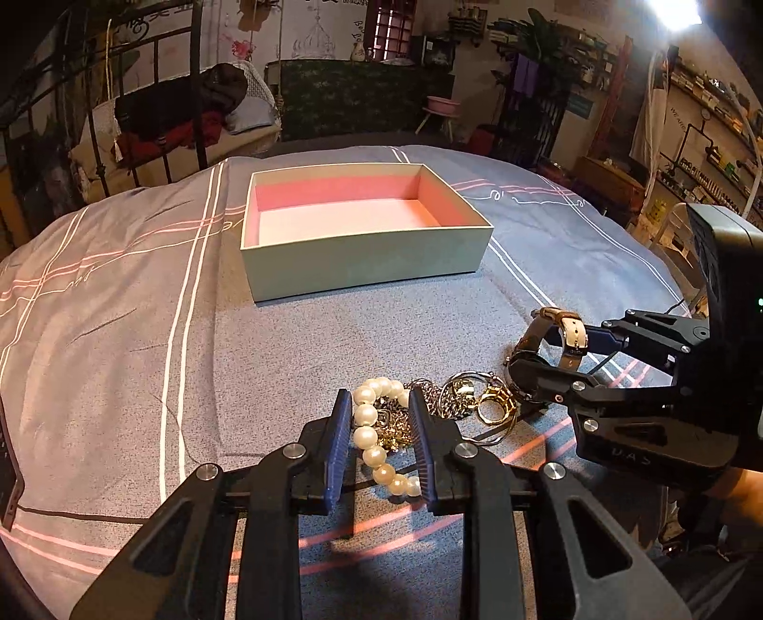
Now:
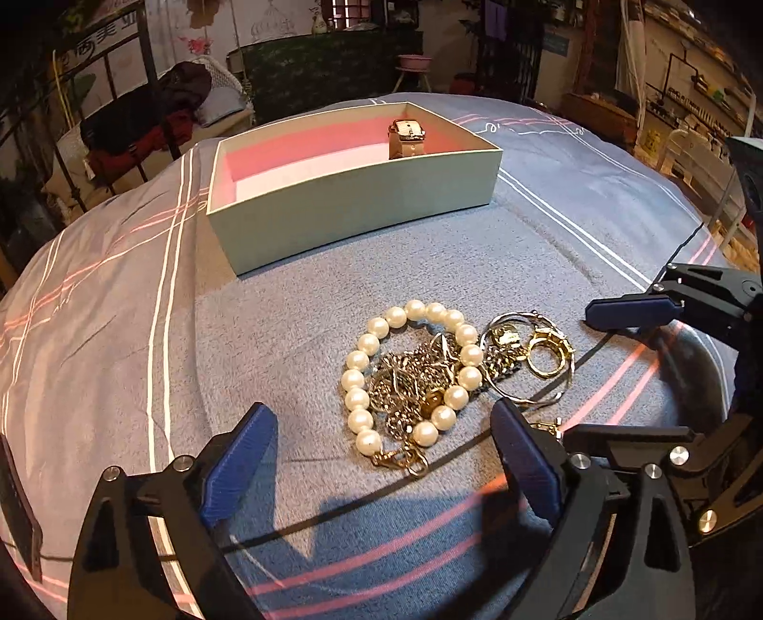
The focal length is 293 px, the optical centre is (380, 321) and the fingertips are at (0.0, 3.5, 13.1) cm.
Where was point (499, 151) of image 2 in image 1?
[490, 228]
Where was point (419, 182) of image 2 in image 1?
[418, 249]
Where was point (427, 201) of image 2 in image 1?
[422, 265]
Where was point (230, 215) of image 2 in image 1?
[259, 254]
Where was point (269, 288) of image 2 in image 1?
[281, 319]
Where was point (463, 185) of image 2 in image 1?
[455, 255]
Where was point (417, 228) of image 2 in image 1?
[410, 287]
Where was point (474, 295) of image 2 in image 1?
[444, 352]
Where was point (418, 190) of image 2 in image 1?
[417, 255]
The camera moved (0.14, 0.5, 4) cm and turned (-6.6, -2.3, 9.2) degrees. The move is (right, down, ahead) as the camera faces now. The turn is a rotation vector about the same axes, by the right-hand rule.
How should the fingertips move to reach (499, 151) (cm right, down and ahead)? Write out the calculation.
In image 1: (490, 228)
Lens distortion: too large to triangulate
Depth by eye ≈ 17.1 cm
Right of the camera ≈ 8.5 cm
Down from the camera ≈ -12.1 cm
Offset = (right, down, depth) − fingertips = (8.5, -12.1, 17.1) − (0.0, 3.5, 13.1) = (8.5, -15.6, 4.0) cm
Would closing now pinch that exact spot? no
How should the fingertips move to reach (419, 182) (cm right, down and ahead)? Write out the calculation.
In image 1: (418, 249)
Lens distortion: too large to triangulate
Depth by eye ≈ 17.0 cm
Right of the camera ≈ 2.4 cm
Down from the camera ≈ -8.8 cm
Offset = (right, down, depth) − fingertips = (2.4, -8.8, 17.0) − (0.0, 3.5, 13.1) = (2.4, -12.3, 3.9) cm
Would closing now pinch that exact spot? no
